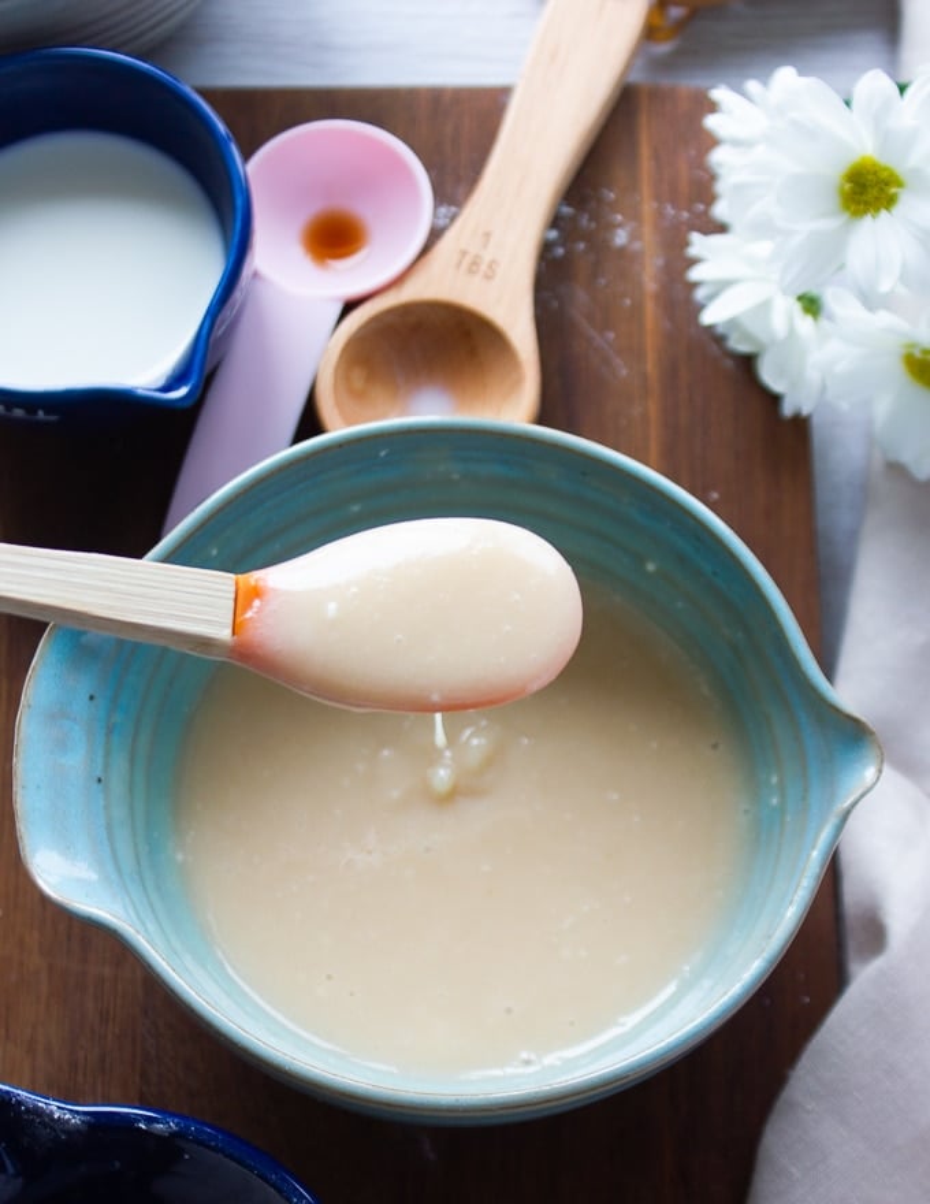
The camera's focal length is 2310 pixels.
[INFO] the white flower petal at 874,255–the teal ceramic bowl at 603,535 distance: 0.079 m
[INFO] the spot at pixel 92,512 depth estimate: 0.496 m
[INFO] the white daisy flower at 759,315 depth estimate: 0.491 m
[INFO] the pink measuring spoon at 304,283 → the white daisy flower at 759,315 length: 0.100 m
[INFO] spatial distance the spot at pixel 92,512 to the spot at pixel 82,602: 0.083 m
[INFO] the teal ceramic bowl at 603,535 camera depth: 0.480 m
